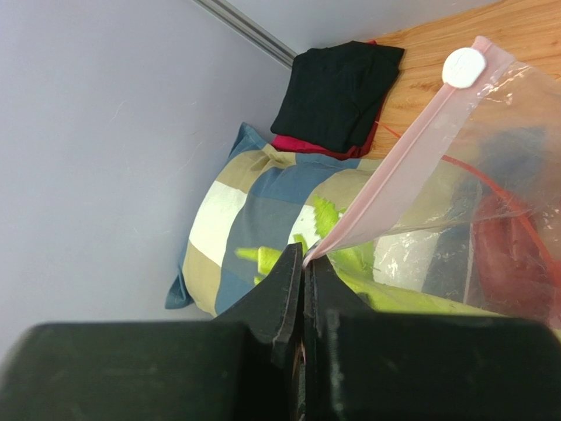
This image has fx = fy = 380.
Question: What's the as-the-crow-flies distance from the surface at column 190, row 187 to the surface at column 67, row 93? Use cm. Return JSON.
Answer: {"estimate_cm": 29.4}

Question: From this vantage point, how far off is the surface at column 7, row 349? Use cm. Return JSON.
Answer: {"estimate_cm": 71.3}

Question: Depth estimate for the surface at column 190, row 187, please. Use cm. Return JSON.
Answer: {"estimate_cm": 86.6}

